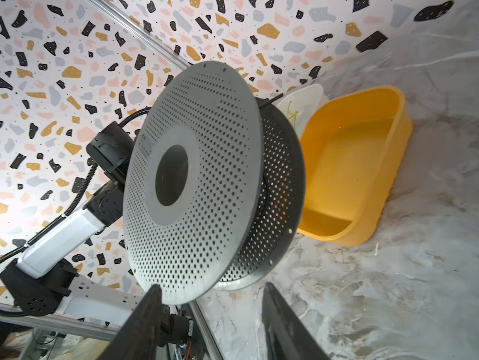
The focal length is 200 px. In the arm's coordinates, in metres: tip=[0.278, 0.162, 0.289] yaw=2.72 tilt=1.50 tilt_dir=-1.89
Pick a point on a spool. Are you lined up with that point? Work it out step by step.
Spool: pixel (202, 218)
Going straight down, the gripper lands: below the picture
Offset right in the picture ≈ -0.009 m
Offset up in the picture ≈ 0.053 m
Picture right, in the arm's axes = (cos(yaw), sin(yaw)) = (cos(2.72), sin(2.72)) = (-0.912, 0.409)
Picture up, in the arm's axes = (-sin(yaw), cos(yaw)) = (-0.409, -0.912)
Move = offset right × picture right + offset up × picture up = -0.009 × (-0.912, 0.409) + 0.053 × (-0.409, -0.912) = (-0.013, -0.052) m
New position = tip + move = (0.278, 0.162) + (-0.013, -0.052) = (0.265, 0.110) m
Distance to move = √((-0.013)² + (-0.052)²) = 0.054 m
Lined up (within 0.02 m)? 0.054 ≥ 0.02, so no
